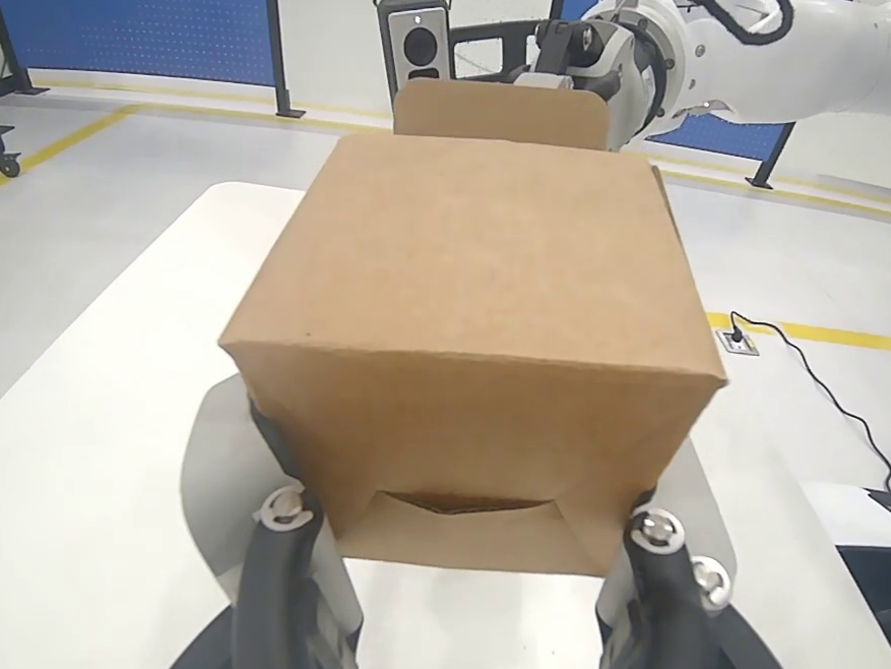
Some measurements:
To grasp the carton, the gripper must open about 81 mm.
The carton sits 82 mm from the camera.
